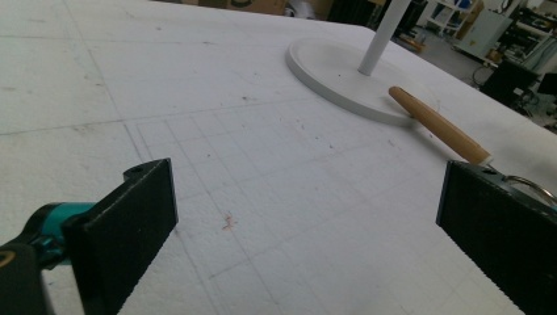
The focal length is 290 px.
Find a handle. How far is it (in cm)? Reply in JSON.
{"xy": [436, 124], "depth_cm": 28.4}
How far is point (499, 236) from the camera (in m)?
0.072
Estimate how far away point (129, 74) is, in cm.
23.4
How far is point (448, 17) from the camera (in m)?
4.116
